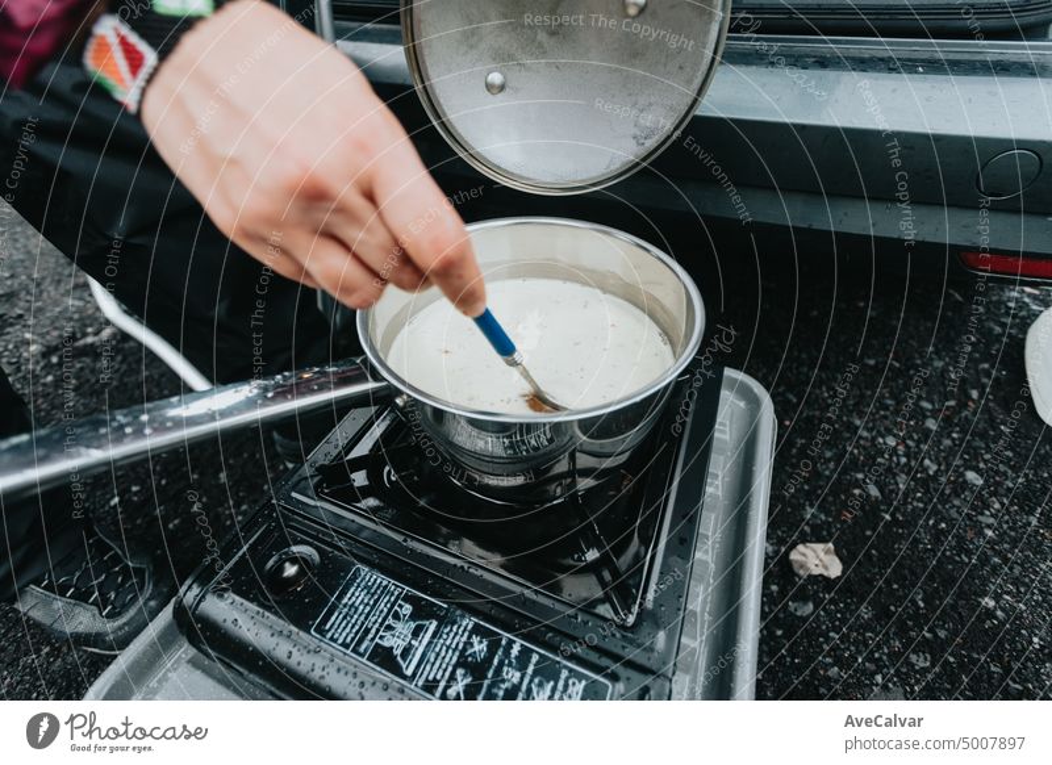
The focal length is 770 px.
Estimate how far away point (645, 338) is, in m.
0.49
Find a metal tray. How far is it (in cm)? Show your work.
Location: (705, 617)
Opposite edges: (90, 695), (763, 538)
Size in the image = √((763 - 90)² + (695 - 538)²) = 691 px
Real size ≈ 38.1 cm
Distance = focal length · real size / size in the image = 770 · 38.1 / 691 = 42.5 cm
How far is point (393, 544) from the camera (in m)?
0.40
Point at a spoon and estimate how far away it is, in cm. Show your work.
Location: (514, 362)
Opposite edges: (481, 313), (551, 410)
Size in the image = √((551 - 481)² + (410 - 313)²) = 120 px
Real size ≈ 6.6 cm
Distance = focal length · real size / size in the image = 770 · 6.6 / 120 = 42.4 cm
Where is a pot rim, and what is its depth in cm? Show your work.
Location: (568, 413)
Opposite edges: (382, 373), (702, 302)
Size in the image = √((702 - 382)² + (373 - 302)²) = 328 px
Real size ≈ 15.4 cm
Distance = focal length · real size / size in the image = 770 · 15.4 / 328 = 36.2 cm
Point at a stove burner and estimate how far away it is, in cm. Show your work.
Location: (505, 531)
Opposite edges: (318, 471), (650, 552)
Size in the image = √((650 - 318)² + (552 - 471)²) = 342 px
Real size ≈ 18.2 cm
Distance = focal length · real size / size in the image = 770 · 18.2 / 342 = 41.0 cm
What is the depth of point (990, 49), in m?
0.51
